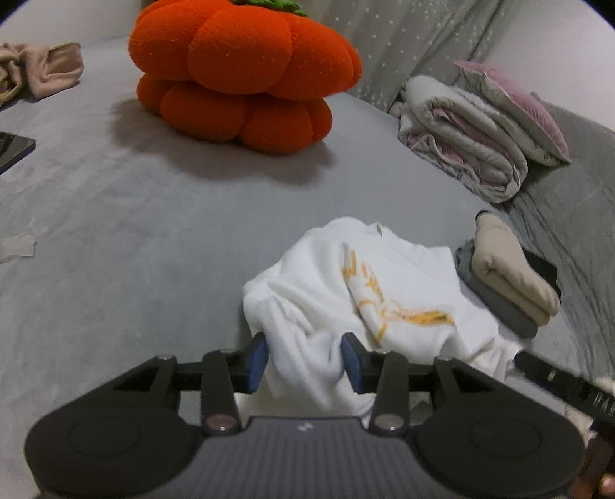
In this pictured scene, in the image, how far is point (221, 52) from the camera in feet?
0.770

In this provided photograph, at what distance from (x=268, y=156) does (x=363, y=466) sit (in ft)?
1.374

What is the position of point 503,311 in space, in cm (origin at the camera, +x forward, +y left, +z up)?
(37.1, -31.3, -6.8)

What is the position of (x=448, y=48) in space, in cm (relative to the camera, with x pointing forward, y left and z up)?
(143.7, -104.6, 160.6)

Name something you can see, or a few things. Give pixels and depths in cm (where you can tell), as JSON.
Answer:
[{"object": "pillow", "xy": [515, 111], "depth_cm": 65.1}, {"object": "pink garment", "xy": [42, 69]}, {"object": "crumpled white shirt", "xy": [357, 284]}, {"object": "rolled quilt", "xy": [461, 138], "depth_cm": 76.0}, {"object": "orange pumpkin cushion", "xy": [246, 77], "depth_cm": 27.2}]

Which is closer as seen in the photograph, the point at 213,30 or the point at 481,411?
the point at 481,411

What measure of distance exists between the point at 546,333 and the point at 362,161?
522mm

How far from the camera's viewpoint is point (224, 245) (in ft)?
0.835

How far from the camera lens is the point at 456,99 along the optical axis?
70.4 centimetres

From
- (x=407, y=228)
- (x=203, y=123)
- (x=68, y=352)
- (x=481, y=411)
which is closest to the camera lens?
(x=481, y=411)

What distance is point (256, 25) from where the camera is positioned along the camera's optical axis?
0.748ft

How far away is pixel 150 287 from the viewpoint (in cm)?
19.5

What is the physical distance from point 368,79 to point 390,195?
5.569ft

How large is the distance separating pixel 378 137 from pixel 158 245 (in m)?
0.721

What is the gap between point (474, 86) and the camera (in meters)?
0.895

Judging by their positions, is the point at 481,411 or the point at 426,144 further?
the point at 426,144

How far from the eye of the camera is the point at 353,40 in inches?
58.57

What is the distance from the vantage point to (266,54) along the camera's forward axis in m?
0.248
